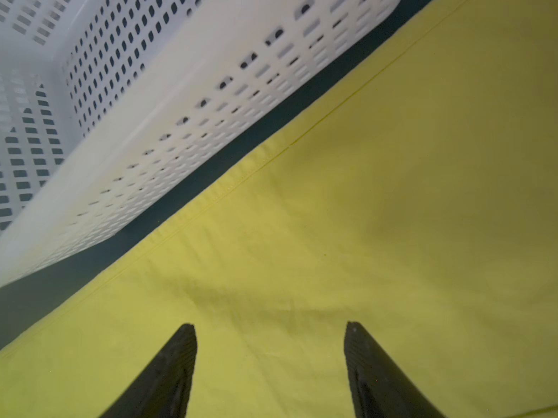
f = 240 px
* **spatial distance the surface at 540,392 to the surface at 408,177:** 9.9 centimeters
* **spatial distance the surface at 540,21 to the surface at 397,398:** 15.0 centimeters
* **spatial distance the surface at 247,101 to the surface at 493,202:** 11.8 centimeters
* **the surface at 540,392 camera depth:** 10.9 centimeters
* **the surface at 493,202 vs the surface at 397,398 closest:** The surface at 397,398
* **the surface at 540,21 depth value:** 10.7 centimeters
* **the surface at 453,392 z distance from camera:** 12.1 centimeters
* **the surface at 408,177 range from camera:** 12.6 centimeters
